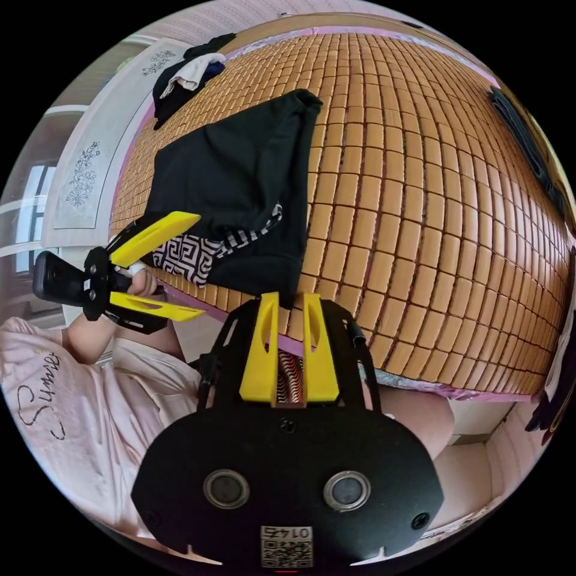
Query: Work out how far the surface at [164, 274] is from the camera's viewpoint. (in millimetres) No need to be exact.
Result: 310 mm
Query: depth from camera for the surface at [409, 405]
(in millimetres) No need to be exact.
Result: 159 mm
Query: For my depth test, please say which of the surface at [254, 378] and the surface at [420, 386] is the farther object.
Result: the surface at [420, 386]
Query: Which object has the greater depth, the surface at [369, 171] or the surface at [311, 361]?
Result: the surface at [369, 171]
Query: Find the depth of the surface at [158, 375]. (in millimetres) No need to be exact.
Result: 274 mm
